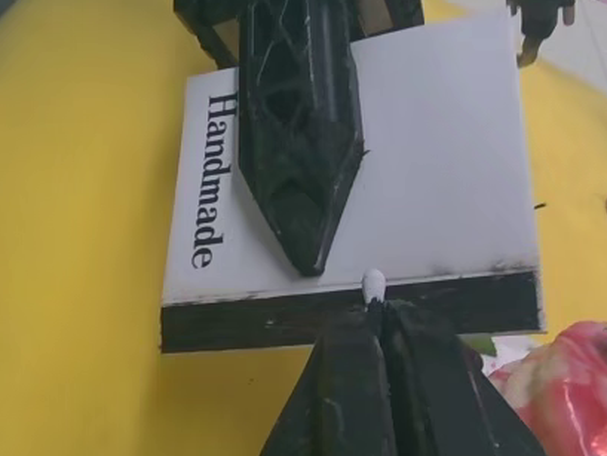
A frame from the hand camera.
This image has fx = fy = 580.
### Which is the more faraway one, the pale-tipped match located at (373, 284) or the spot at pixel (465, 373)?
A) the spot at pixel (465, 373)
B) the pale-tipped match located at (373, 284)
B

### If I'm looking through this camera, how far away is the flat white cardboard matchbox located at (364, 177)?
A) 22.8 in
B) 49.0 in
C) 4.9 in
D) 10.6 in
C

### Which is farther away in this picture, the spot at pixel (82, 317) or the spot at pixel (396, 121)?
A) the spot at pixel (82, 317)
B) the spot at pixel (396, 121)
A

### What's the depth of the spot at pixel (2, 329) in this frame?
A) 4.2 in
B) 6.4 in
B

### Please tell me the depth of the spot at pixel (6, 119) as seen from the camera.
A) 4.6 in
B) 8.0 in
B

### Between the spot at pixel (502, 424) and the spot at pixel (258, 305), what's closest to the camera?
A) the spot at pixel (502, 424)
B) the spot at pixel (258, 305)
A

### Using depth, how far is the flat white cardboard matchbox located at (364, 177) from the spot at pixel (502, 424)?
A) 9.4 in
B) 6.2 in
C) 2.7 in
D) 4.1 in
C

### Checking: how far is the pale-tipped match located at (373, 284) from the spot at pixel (6, 119)?
A) 6.1 in
B) 3.4 in
A

